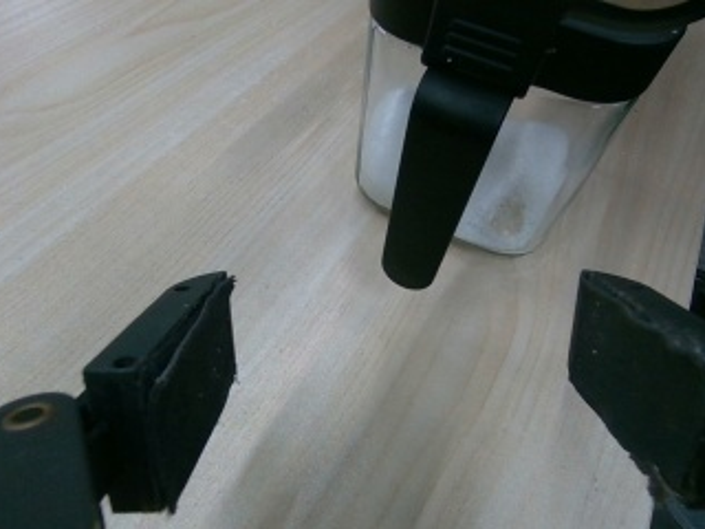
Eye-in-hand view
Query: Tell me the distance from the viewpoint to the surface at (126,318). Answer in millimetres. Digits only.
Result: 142
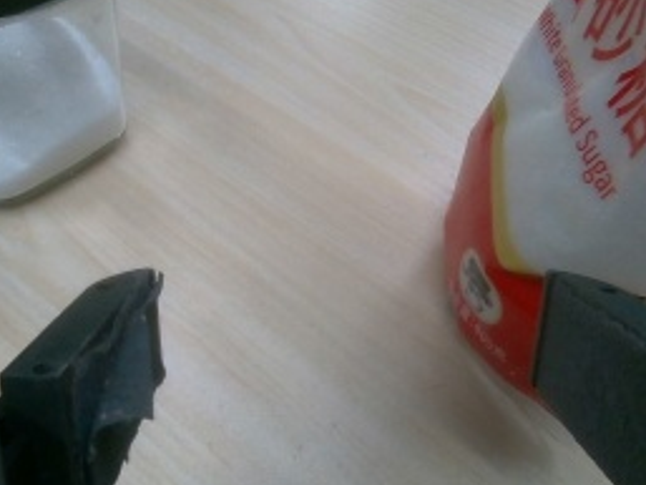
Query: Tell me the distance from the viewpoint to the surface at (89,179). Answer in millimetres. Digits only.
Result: 207
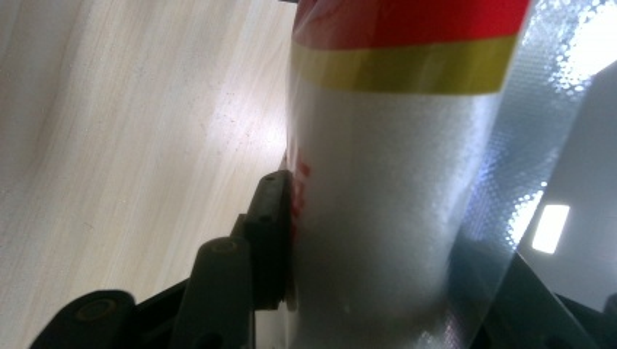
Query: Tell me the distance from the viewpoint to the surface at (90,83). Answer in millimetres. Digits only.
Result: 157
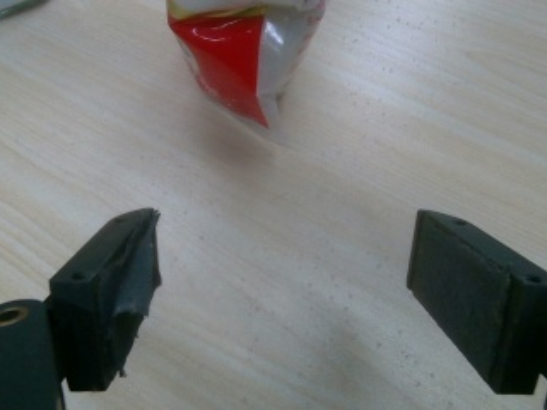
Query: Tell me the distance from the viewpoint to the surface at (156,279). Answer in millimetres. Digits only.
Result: 94
